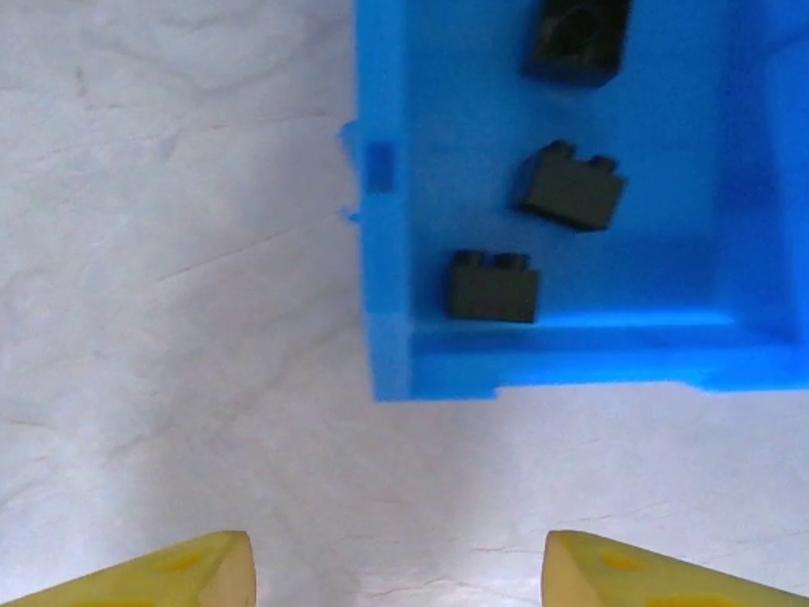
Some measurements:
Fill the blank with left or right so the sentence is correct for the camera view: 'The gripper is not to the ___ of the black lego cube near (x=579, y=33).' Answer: right
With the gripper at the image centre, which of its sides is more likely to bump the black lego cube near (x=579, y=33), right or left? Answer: right
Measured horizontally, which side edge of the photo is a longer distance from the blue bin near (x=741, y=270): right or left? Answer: left
